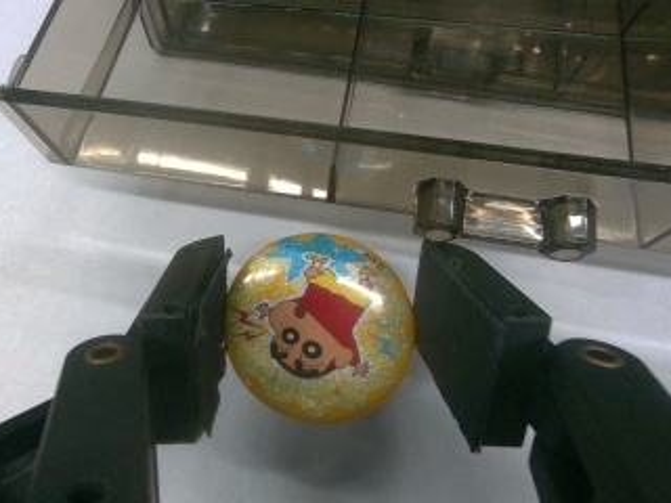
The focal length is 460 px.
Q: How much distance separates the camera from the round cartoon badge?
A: 8.5 centimetres
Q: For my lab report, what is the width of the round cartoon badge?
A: 3.5 centimetres
